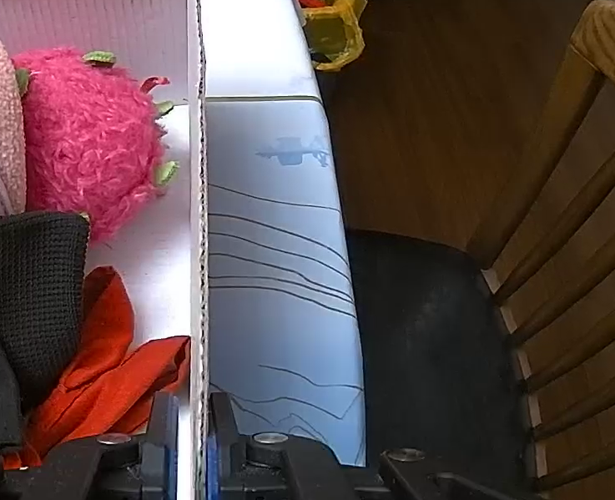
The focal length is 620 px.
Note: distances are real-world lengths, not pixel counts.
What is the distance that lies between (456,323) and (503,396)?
0.095 m

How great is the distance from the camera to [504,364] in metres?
0.640

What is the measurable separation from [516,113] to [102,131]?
4.701ft

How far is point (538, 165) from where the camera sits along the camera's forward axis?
57.9cm

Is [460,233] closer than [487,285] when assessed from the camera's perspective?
No

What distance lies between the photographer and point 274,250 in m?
0.282

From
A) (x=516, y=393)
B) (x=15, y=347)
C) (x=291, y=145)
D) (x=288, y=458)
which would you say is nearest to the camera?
(x=288, y=458)

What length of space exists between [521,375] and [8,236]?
0.570 meters

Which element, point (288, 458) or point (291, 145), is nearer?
point (288, 458)

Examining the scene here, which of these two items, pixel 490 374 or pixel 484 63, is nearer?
pixel 490 374

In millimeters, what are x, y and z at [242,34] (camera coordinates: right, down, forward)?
(-36, -131, 363)

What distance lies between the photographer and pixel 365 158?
1.331 m

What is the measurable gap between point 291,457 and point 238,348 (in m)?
0.162

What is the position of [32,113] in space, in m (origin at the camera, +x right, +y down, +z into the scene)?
(-0.099, -0.051, 0.209)

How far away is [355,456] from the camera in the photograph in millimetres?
235

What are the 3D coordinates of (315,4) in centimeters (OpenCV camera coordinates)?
(3.2, -52.2, 126.7)

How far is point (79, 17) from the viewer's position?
10.28 inches

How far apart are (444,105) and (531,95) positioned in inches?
10.92

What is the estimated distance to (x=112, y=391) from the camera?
21.1cm

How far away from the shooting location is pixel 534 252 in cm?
62.1

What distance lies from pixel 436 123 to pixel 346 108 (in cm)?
21.2

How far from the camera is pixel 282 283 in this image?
10.75 inches

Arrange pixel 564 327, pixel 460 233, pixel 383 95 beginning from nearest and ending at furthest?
pixel 564 327 → pixel 460 233 → pixel 383 95
